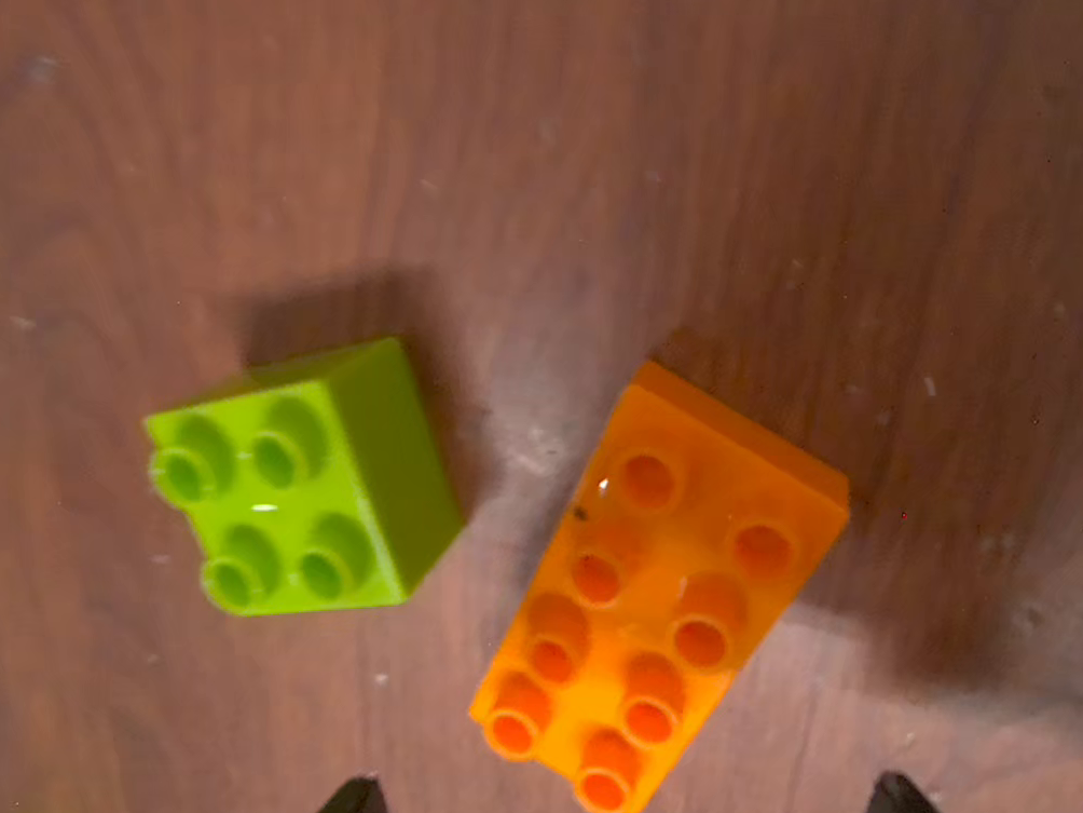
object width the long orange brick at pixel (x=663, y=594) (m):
0.031
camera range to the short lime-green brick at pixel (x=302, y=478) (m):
0.095
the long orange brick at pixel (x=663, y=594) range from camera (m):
0.099
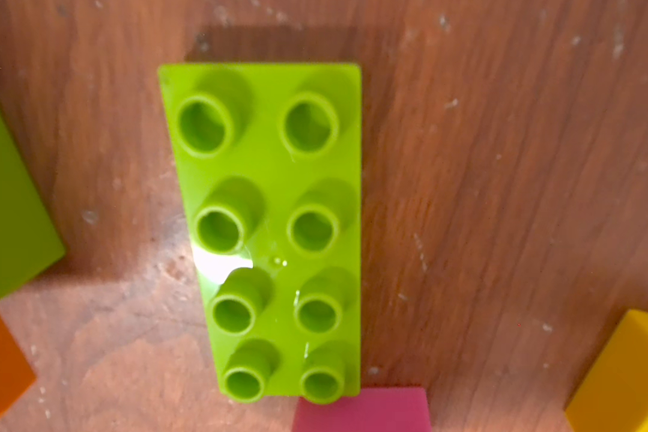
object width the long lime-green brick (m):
0.028
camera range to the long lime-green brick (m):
0.070
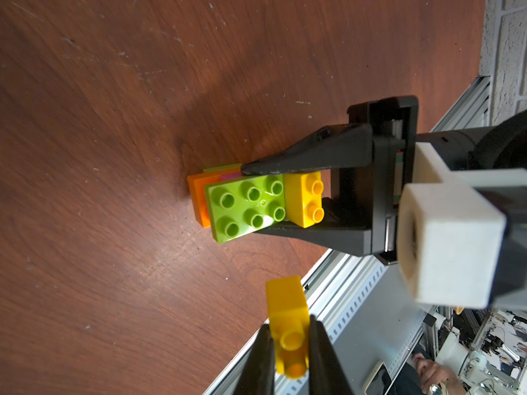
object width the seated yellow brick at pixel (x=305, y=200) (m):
0.024
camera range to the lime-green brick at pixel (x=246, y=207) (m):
0.139
